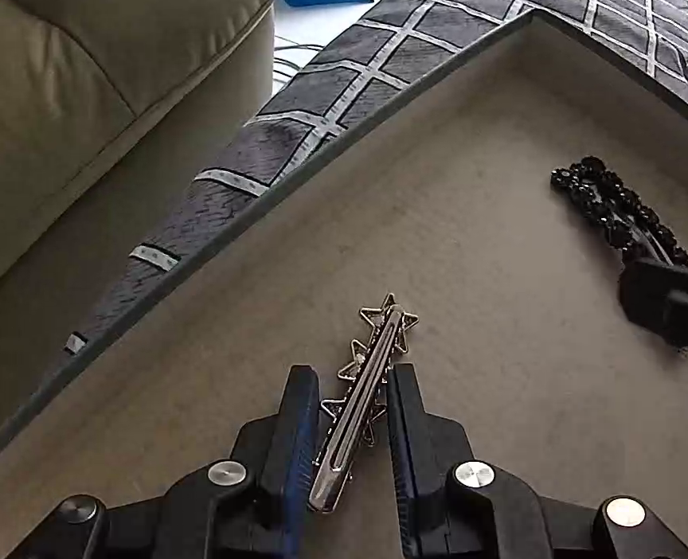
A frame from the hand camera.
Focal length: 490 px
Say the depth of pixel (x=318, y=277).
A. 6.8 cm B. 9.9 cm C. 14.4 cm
C
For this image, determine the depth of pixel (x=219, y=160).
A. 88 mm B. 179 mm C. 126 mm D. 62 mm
B
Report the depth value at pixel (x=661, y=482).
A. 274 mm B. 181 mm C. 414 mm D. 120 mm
D
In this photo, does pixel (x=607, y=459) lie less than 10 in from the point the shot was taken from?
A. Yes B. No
A
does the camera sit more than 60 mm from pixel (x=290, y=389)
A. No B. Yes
B
